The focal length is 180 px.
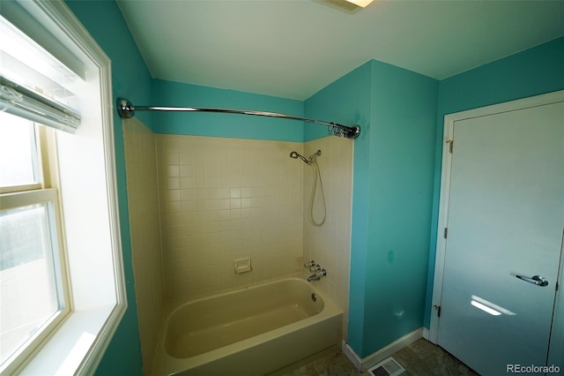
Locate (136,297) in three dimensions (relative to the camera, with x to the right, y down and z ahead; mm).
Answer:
(-826, 616, 1044)

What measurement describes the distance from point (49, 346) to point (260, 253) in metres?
1.56

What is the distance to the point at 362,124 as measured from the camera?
142 centimetres

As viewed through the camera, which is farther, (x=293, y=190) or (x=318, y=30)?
(x=293, y=190)

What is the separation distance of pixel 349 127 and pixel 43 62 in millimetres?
1566

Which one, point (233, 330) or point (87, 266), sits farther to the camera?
point (233, 330)

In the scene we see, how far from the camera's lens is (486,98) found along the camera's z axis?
4.53ft

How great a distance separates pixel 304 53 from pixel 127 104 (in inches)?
44.8

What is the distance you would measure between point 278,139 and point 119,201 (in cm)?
153

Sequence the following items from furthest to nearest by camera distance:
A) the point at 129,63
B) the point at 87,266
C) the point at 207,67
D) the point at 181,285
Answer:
the point at 181,285, the point at 207,67, the point at 129,63, the point at 87,266

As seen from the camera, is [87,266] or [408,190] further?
[408,190]

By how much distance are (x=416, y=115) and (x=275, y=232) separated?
1.76 m

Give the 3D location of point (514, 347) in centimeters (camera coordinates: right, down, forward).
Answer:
(163, 111, 129)

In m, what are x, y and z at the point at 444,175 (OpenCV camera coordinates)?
(1.43, -0.11, 1.62)

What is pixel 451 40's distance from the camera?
1.15 m

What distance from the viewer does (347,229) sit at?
1604 mm

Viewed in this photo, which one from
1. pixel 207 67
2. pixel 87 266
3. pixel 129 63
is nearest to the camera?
pixel 87 266

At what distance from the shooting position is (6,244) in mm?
591

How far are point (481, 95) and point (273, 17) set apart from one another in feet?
5.36

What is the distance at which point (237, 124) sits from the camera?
1898mm

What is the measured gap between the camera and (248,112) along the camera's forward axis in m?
1.12

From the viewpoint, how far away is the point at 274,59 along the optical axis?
1.36m

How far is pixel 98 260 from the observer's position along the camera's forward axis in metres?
0.82
